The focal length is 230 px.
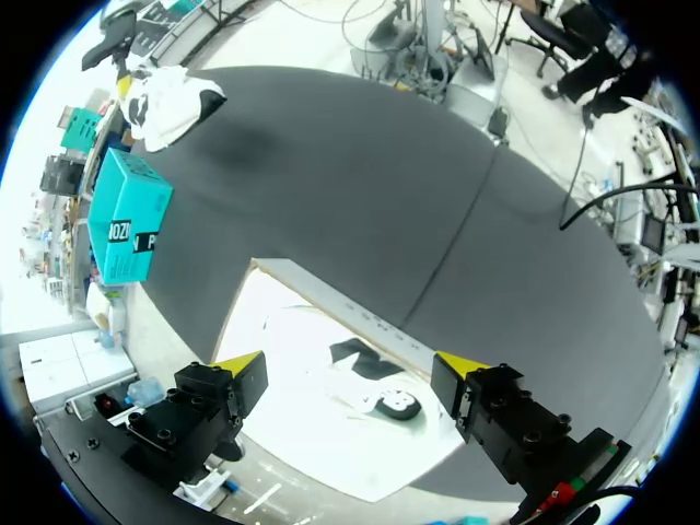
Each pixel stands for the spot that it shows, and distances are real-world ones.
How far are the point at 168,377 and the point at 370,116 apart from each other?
108.5cm

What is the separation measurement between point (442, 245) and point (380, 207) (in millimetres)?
110

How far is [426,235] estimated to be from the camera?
32.8cm

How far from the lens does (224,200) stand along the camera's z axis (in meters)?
0.403

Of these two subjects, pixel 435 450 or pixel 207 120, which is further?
pixel 207 120

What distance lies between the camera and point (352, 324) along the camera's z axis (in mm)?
263

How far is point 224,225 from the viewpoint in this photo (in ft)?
1.323

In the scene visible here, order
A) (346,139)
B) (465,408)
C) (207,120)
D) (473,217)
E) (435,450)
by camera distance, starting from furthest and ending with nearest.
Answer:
(207,120) > (346,139) > (473,217) > (435,450) > (465,408)

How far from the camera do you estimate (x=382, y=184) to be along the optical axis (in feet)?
1.115

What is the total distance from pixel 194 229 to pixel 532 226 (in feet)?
2.169

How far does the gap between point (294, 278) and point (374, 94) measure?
357mm

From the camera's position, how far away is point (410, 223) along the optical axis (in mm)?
333

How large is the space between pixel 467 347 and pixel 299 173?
0.400 m

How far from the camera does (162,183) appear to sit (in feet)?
1.391

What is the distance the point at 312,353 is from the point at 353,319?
0.215 ft

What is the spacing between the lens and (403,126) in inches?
12.99

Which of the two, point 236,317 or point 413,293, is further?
point 413,293

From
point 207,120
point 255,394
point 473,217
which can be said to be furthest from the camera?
point 207,120

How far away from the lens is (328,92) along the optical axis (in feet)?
1.166

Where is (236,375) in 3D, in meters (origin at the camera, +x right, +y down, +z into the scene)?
(-0.045, 0.042, 0.076)

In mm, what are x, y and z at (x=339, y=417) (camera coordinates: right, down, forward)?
(-15, 195, 258)

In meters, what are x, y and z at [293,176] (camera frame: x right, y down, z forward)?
(-0.100, -0.159, 0.370)

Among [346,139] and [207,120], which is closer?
[346,139]
